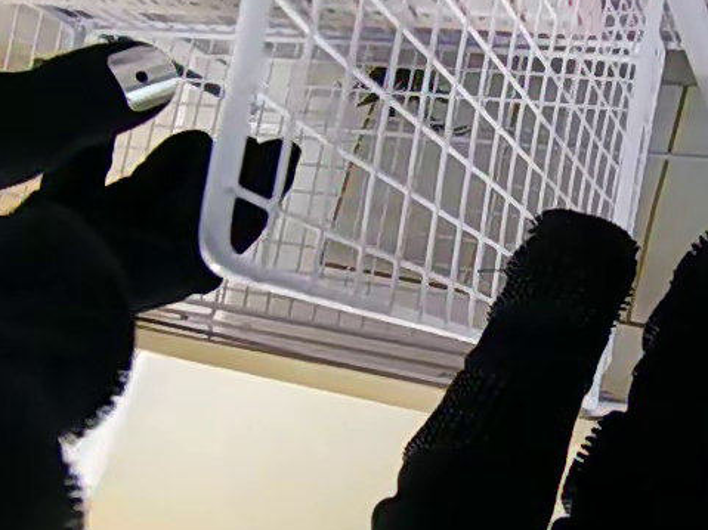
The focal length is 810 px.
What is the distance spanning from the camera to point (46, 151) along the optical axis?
209 millimetres

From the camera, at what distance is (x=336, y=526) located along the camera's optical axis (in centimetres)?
52.6

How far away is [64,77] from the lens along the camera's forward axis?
0.699 ft

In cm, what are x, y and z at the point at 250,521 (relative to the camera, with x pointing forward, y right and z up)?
(56.0, -6.7, -17.4)

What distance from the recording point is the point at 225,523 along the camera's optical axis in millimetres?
570

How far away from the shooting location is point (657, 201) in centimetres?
47.4

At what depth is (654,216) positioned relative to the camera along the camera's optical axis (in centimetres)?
47.2

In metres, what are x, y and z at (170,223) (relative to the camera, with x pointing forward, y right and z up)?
(0.250, -0.050, 0.011)

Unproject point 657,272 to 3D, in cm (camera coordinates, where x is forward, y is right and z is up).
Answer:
(45.9, 18.0, -0.3)

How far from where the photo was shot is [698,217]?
0.459 meters

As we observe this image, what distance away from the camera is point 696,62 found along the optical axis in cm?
31.8

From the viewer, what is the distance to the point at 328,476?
0.541 m
